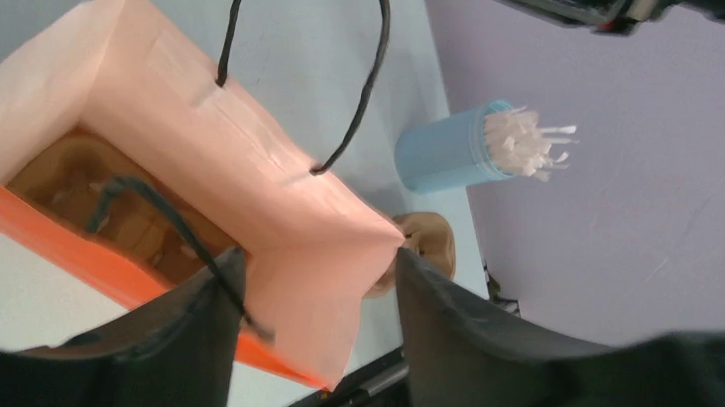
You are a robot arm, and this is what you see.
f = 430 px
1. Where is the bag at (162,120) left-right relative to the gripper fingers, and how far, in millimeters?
107 to the left
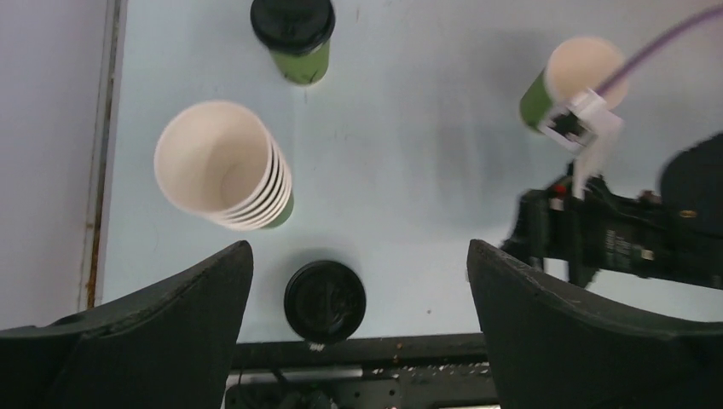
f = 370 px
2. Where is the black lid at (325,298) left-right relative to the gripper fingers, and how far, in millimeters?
42 to the left
